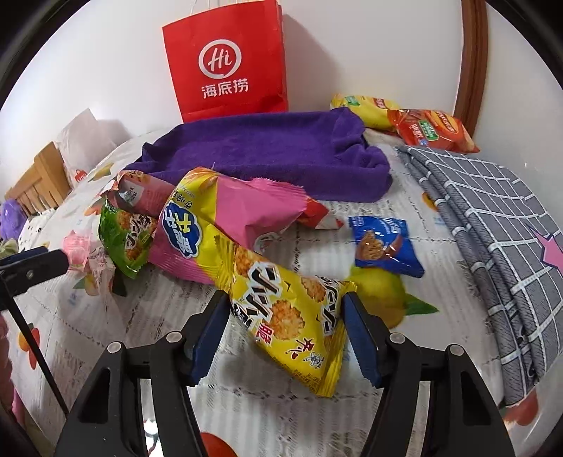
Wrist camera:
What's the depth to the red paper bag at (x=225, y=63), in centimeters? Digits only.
29.2
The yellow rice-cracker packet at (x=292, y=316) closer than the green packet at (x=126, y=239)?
yes
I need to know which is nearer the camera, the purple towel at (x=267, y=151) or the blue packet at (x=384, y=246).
blue packet
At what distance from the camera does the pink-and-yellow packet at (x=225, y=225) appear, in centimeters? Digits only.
11.3
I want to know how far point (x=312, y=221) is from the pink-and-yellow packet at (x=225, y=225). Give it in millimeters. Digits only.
80
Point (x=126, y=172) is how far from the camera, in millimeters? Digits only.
150
